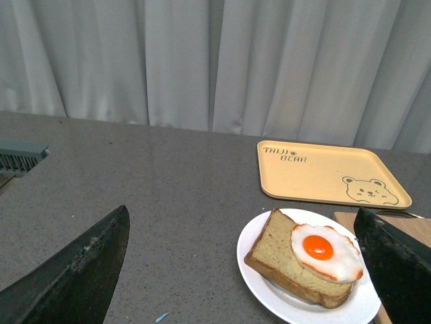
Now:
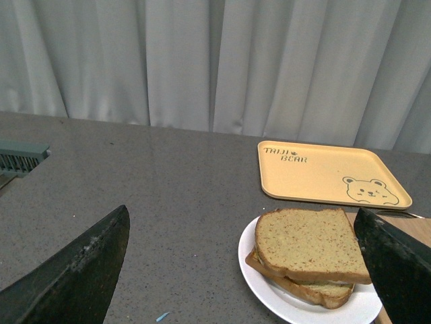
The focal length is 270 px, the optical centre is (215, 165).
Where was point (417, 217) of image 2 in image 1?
[416, 216]
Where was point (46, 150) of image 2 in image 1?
[44, 149]
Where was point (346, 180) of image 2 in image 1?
[346, 180]
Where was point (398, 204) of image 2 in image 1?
[397, 204]
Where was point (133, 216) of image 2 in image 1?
[132, 216]
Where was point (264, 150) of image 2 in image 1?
[264, 149]
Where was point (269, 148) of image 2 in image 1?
[269, 148]
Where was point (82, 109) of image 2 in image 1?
[81, 109]
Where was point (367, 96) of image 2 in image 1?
[366, 96]
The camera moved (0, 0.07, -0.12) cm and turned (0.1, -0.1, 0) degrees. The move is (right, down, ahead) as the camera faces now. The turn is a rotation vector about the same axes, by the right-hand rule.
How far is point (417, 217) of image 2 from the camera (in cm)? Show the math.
Same point in image 1: (416, 216)
Lens distortion: small
With the camera's turn undone = (416, 216) rotated by (-0.1, 0.1, 0) degrees = (417, 217)
Disparity in x = 417 − 417 = 0 px, too small to triangulate
Depth by eye ≈ 51.0 cm
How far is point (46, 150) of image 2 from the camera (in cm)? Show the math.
Same point in image 1: (44, 149)
Lens distortion: small
With the camera's turn undone = (44, 149) rotated by (-0.1, 0.1, 0) degrees = (45, 149)
Disparity in x = 45 − 46 = -1 px, too small to triangulate
Depth by eye ≈ 64.6 cm
